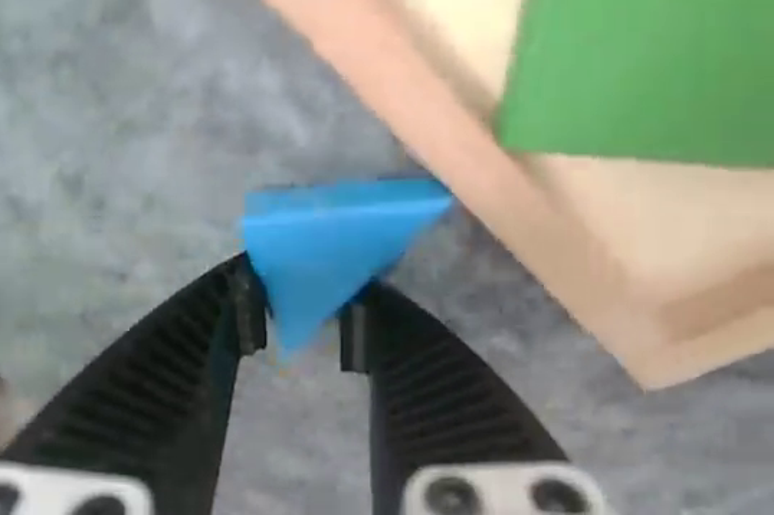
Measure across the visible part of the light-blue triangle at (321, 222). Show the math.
Physical size ≈ 2.1 cm
Endpoints: (290, 188), (372, 277)
Apparent size = √((372 - 290)² + (277 - 188)²) = 121 px
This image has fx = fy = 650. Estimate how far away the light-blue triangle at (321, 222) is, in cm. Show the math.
Distance from the camera = focal length × physical size / apparent size = 650 × 2.1 / 121 = 11.3 cm
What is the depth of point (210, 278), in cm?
11.2
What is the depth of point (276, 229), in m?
0.11
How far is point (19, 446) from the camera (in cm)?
7.8
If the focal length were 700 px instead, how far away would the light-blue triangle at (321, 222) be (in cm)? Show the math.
Distance from the camera = focal length × physical size / apparent size = 700 × 2.1 / 121 = 12.1 cm
